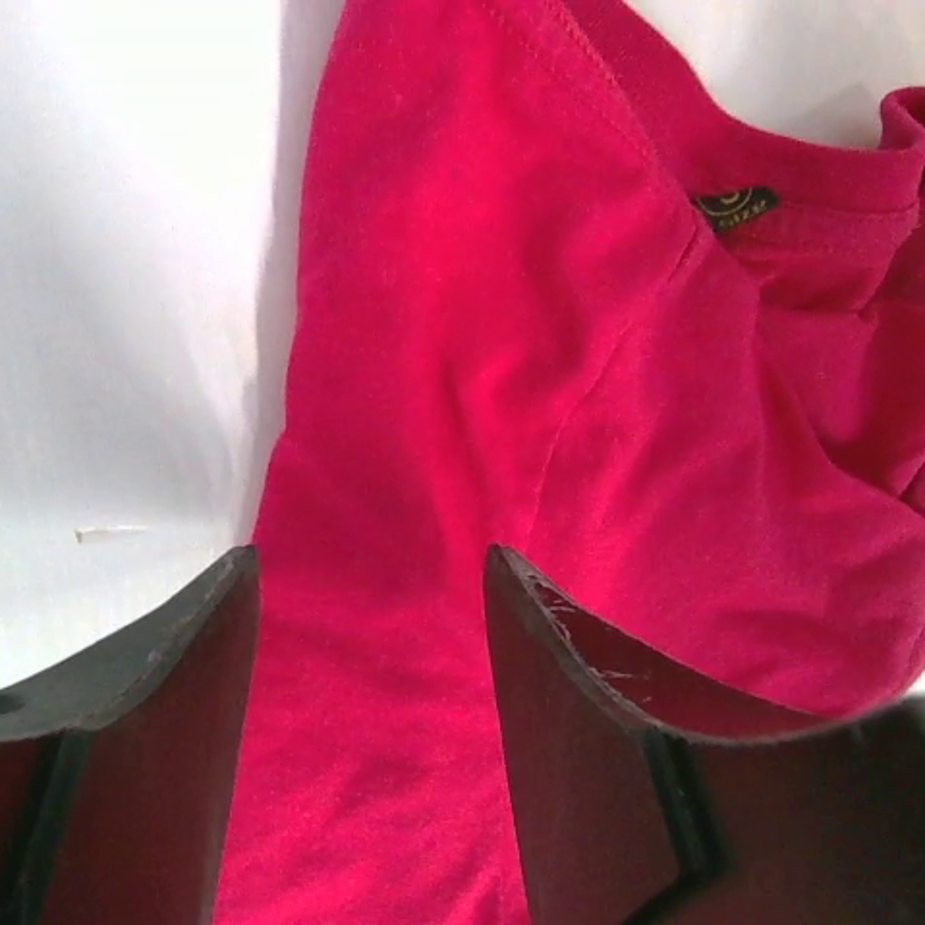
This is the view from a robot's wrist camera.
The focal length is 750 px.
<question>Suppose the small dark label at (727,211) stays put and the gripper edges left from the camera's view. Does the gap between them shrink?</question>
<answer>no</answer>
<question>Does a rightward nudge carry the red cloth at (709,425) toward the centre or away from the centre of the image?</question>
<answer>away from the centre</answer>
